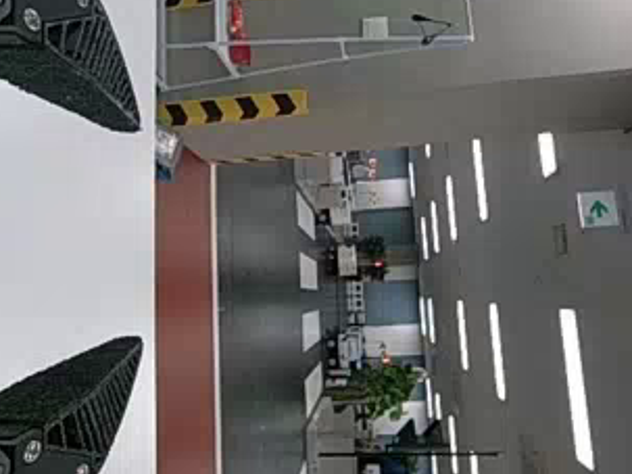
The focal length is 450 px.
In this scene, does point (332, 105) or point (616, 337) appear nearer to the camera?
point (332, 105)

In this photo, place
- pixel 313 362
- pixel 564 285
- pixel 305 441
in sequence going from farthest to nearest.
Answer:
1. pixel 313 362
2. pixel 305 441
3. pixel 564 285

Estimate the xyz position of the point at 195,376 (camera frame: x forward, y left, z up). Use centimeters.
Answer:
(275.2, 73.6, -84.9)

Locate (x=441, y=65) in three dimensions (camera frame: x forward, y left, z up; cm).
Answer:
(214.6, -59.6, 81.7)

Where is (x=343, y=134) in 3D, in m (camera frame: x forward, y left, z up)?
(2.648, -0.157, 0.599)

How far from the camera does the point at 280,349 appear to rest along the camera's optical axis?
5166 millimetres

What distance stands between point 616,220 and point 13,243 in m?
3.276

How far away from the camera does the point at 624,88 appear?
2211 mm

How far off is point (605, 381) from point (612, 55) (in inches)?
92.39

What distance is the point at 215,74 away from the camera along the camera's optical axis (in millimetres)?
2266

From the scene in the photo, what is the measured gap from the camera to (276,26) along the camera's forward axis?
2.305 meters

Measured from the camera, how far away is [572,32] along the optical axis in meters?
2.078

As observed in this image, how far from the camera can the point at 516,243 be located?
514.4 centimetres

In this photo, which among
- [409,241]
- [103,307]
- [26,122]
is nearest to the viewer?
[26,122]

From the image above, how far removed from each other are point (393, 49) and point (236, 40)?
29.55 inches

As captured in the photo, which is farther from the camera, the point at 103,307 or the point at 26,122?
the point at 103,307

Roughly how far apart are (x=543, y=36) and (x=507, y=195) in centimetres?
355.0

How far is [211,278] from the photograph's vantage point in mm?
3176

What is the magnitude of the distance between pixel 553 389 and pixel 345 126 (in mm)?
3425

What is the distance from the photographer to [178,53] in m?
2.335

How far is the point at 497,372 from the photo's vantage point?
6.179 meters

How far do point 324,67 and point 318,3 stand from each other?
36.2cm

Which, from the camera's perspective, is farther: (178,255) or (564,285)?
(564,285)
